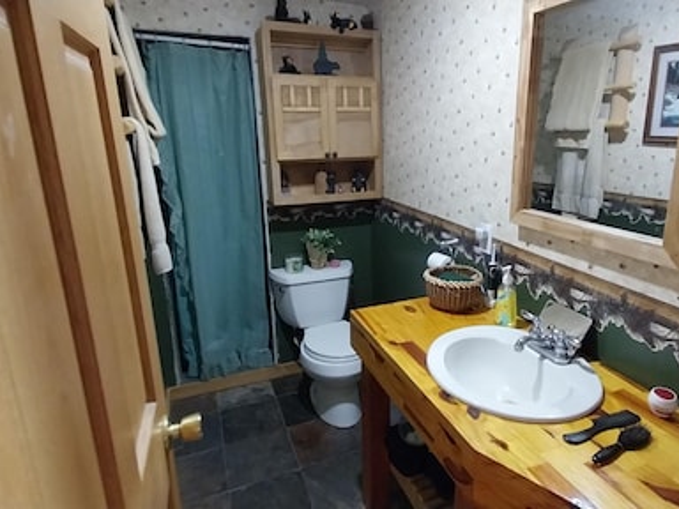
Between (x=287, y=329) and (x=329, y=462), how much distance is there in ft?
2.86

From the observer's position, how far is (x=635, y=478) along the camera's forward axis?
81cm

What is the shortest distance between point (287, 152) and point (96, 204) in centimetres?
173

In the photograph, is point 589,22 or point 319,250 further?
point 319,250

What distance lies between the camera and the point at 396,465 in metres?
1.75

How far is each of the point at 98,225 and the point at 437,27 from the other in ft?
5.26

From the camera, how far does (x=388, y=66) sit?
7.34ft

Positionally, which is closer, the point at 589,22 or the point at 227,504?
the point at 589,22

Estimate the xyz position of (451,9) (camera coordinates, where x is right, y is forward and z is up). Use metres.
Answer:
(0.42, 1.67, 0.90)

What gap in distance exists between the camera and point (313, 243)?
2541 millimetres

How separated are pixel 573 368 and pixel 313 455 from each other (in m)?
1.35

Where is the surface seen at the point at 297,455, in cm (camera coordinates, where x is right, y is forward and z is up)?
(-18, 214, -91)

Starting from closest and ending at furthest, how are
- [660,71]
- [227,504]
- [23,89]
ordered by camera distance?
[23,89]
[660,71]
[227,504]

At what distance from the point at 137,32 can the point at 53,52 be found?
188 cm

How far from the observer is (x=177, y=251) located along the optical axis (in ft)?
7.77

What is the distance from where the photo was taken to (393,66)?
2188 millimetres

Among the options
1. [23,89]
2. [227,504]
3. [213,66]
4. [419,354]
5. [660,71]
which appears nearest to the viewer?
[23,89]

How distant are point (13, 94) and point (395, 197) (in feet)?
6.65

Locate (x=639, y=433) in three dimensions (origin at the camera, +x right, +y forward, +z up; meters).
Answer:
(0.61, 0.90, -0.37)

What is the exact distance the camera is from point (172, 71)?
217 cm

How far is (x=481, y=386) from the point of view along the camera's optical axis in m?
1.33

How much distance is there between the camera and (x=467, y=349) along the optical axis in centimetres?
137
